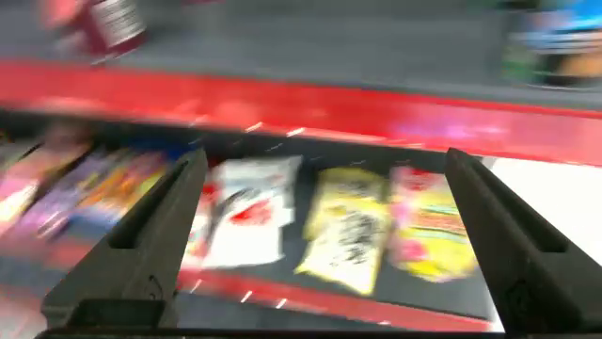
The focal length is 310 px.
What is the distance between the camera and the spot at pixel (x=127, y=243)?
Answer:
Around 0.081 metres
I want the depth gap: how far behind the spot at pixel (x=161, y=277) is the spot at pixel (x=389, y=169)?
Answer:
Around 0.615 metres
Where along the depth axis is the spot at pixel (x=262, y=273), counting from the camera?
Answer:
Around 0.571 metres
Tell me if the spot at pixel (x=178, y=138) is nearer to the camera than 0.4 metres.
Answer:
No
